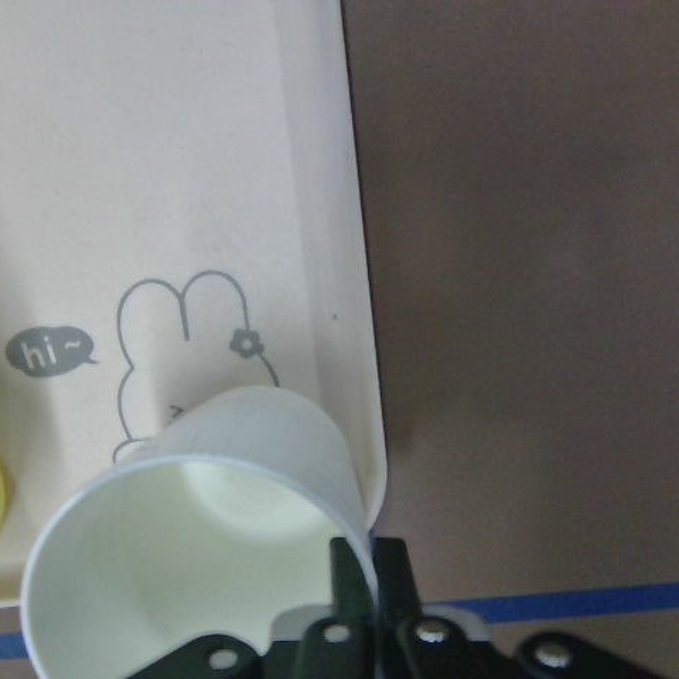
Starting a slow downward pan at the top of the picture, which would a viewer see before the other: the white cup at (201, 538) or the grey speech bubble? the grey speech bubble
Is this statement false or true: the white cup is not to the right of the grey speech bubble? false
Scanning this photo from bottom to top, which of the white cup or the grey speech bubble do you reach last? the grey speech bubble
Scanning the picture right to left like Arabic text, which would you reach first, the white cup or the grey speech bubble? the white cup
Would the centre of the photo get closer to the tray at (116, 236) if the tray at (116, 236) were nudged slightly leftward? no
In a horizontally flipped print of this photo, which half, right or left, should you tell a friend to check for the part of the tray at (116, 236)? right
